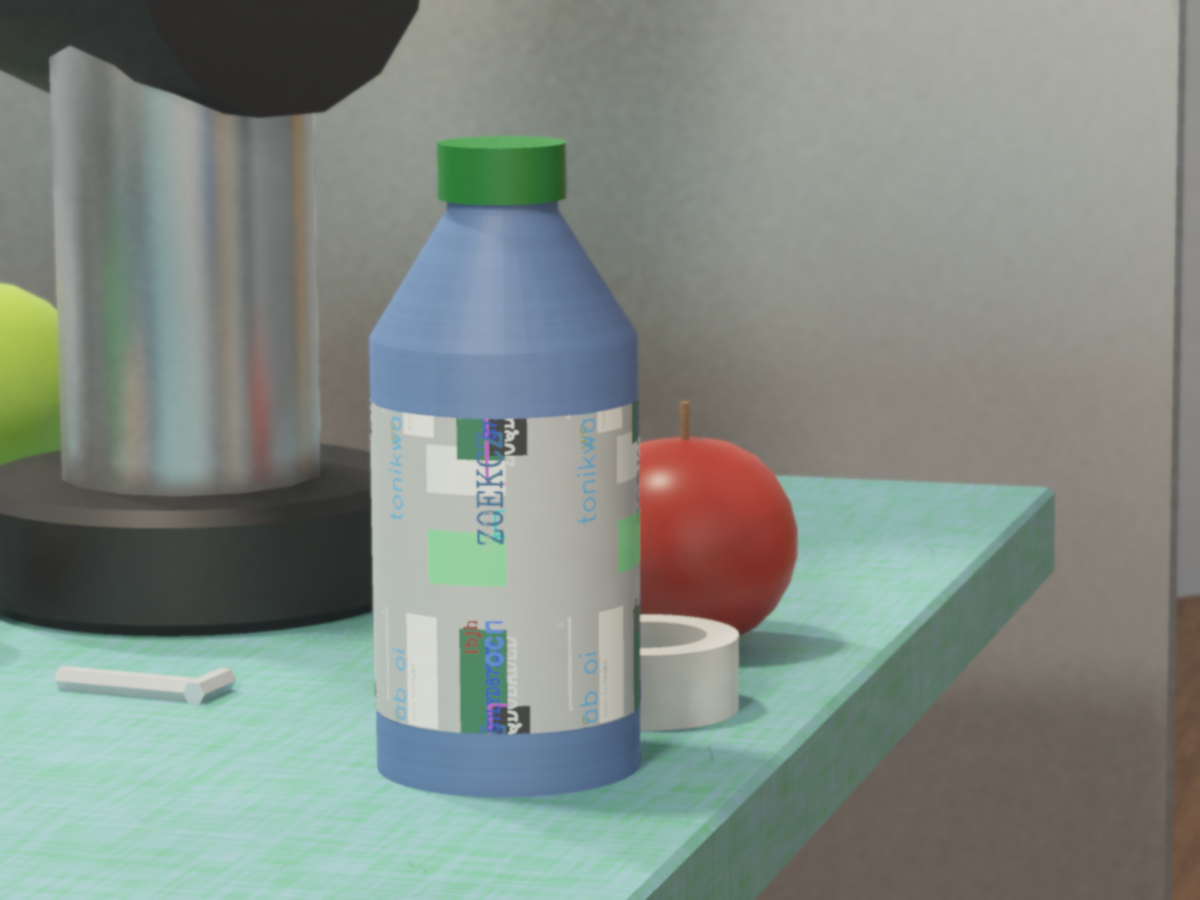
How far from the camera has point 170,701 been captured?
1.032 metres

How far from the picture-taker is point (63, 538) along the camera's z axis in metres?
1.107

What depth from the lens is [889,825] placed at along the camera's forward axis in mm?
1561

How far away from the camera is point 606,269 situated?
1.557 m

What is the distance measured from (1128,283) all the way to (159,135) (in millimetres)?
505

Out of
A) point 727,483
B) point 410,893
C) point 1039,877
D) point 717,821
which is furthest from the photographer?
point 1039,877

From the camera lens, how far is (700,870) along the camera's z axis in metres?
0.901

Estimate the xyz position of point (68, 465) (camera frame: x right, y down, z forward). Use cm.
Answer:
(-15.0, 0.4, 114.6)

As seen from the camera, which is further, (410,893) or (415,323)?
(415,323)

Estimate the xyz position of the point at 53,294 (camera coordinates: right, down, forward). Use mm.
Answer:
(-219, -62, 1624)

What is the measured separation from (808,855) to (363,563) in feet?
1.595

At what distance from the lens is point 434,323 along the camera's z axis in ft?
3.031

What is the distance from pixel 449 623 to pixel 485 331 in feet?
0.223

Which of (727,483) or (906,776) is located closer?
(727,483)

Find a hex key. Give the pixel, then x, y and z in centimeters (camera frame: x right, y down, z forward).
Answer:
[146, 684], at (-11.6, 6.0, 103.4)

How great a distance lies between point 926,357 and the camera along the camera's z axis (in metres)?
1.527

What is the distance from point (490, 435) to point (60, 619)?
0.765 ft

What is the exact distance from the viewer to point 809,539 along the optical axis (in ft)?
4.064
